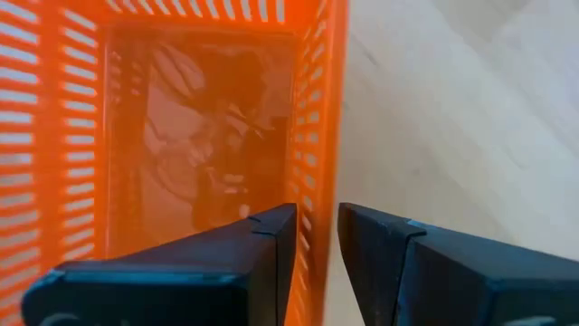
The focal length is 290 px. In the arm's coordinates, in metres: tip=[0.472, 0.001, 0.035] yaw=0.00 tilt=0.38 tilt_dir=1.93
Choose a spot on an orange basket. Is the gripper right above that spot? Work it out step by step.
Orange basket: at (79, 76)
Spot straight below the gripper: (319, 217)
Error right in the image ≈ -0.112 m
Error up in the image ≈ 0.062 m
Image right, in the arm's axes = (cos(yaw), sin(yaw)) = (cos(0.00), sin(0.00)) = (1.000, 0.000)
Image up, in the arm's axes = (-sin(yaw), cos(yaw)) = (0.000, 1.000)
Move = error right × image right + error up × image up = -0.112 × (1.000, 0.000) + 0.062 × (0.000, 1.000) = (-0.112, 0.062) m
New position = tip + move = (0.472, 0.001) + (-0.112, 0.062) = (0.360, 0.063) m
Length of the move = √((-0.112)² + 0.062²) = 0.128 m
Lined up (within 0.02 m)? 0.128 ≥ 0.02, so no
